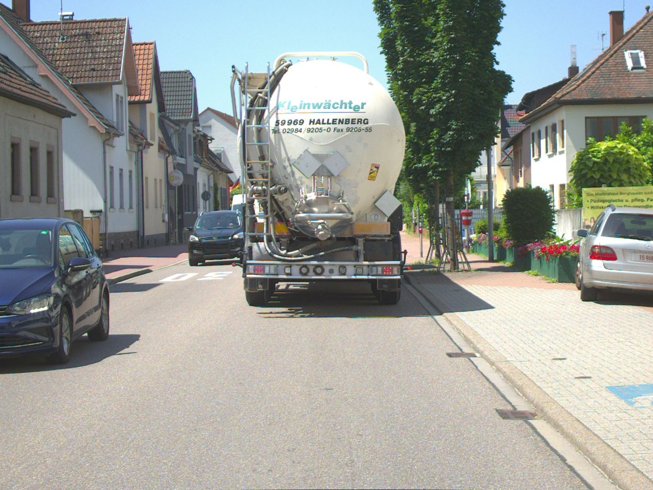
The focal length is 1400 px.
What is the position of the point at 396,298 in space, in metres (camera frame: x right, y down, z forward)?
(1.12, 0.85, 22.26)

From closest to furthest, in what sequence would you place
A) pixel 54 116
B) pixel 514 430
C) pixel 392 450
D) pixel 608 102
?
pixel 392 450 → pixel 514 430 → pixel 54 116 → pixel 608 102

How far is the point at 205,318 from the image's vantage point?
2033 centimetres

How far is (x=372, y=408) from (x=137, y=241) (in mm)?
45055

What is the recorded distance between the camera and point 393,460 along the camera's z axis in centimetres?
880

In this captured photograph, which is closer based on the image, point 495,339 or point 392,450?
point 392,450

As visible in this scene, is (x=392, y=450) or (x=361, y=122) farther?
(x=361, y=122)

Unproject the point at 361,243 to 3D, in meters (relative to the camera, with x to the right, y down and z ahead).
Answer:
(0.51, -0.03, 20.59)

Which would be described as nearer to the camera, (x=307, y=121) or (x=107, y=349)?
(x=107, y=349)

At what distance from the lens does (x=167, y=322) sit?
19760 mm

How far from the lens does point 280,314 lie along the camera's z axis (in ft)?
68.6

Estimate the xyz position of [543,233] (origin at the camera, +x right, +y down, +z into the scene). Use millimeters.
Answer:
(5052, -268, 32423)

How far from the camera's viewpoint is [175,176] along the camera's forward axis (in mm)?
66946

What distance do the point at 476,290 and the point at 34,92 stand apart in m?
15.6

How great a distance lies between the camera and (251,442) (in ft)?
31.0

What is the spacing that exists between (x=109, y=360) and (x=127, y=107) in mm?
39285

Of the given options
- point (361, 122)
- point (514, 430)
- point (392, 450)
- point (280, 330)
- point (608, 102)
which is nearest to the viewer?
point (392, 450)

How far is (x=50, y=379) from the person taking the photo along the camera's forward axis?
43.6 feet

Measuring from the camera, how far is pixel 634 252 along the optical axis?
66.6ft

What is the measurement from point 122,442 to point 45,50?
139 feet

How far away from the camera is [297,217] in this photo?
67.2ft

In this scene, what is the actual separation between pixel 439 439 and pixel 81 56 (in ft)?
151

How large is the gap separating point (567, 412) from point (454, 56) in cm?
2019
